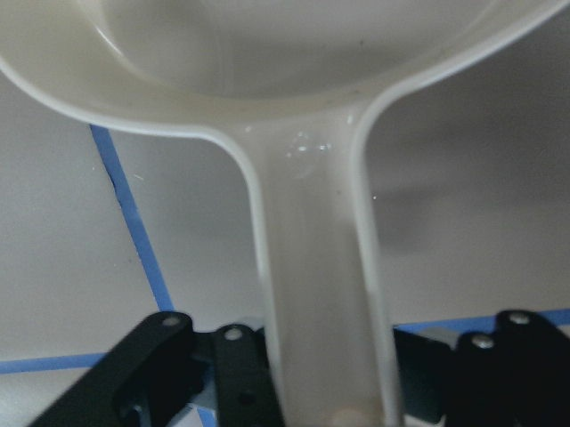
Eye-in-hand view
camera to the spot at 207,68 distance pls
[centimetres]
About 18.9 cm.
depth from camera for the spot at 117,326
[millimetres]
252 mm, roughly.
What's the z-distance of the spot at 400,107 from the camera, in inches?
The depth is 7.4 in.
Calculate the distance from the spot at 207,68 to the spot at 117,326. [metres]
Roughly 0.163 m in a straight line.
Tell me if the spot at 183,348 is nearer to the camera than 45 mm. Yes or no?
No.
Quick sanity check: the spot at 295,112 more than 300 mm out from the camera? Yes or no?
No.
